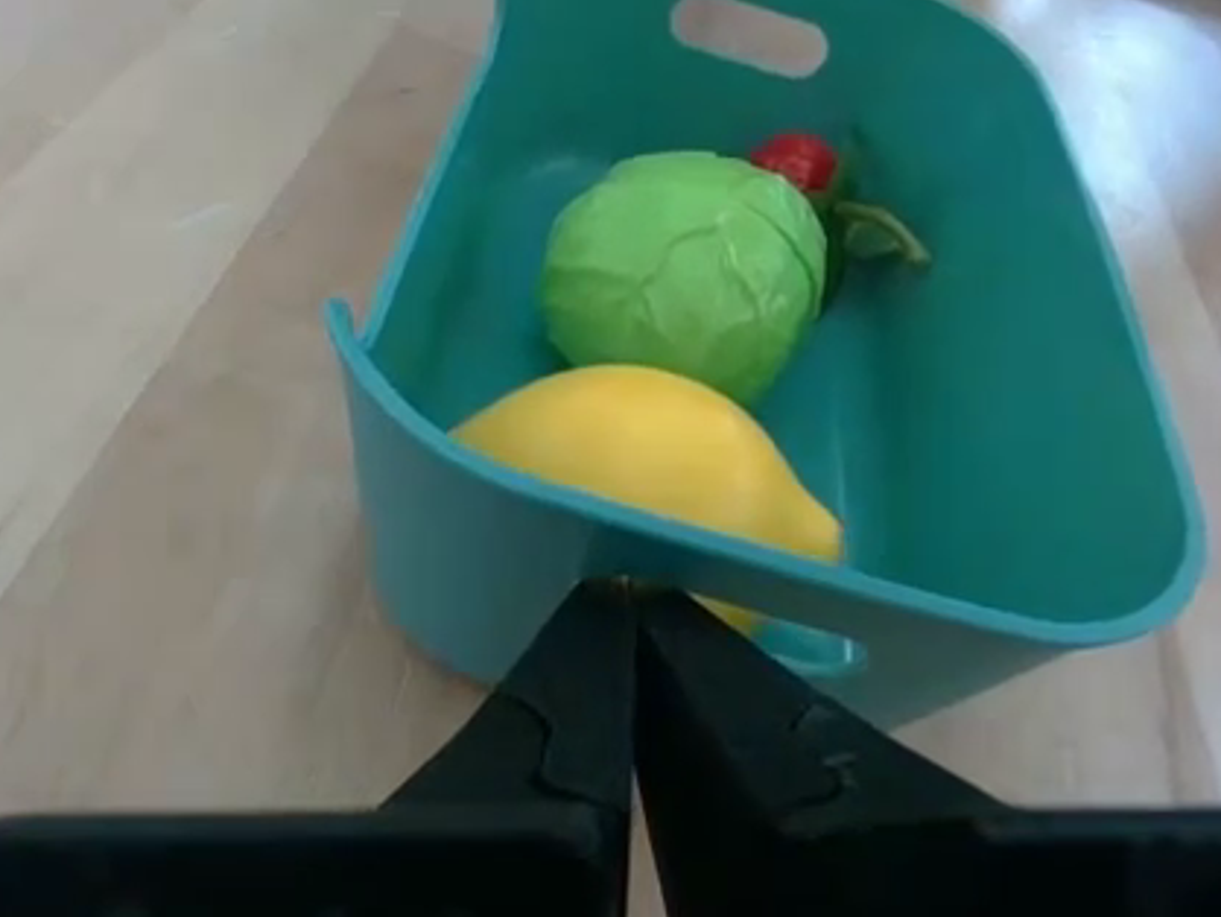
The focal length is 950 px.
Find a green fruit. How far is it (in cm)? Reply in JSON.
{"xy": [687, 246], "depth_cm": 16.0}
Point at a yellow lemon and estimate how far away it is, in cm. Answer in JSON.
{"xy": [629, 433], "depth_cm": 12.7}
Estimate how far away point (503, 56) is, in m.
0.183
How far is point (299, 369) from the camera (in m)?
0.171
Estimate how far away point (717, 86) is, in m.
0.204
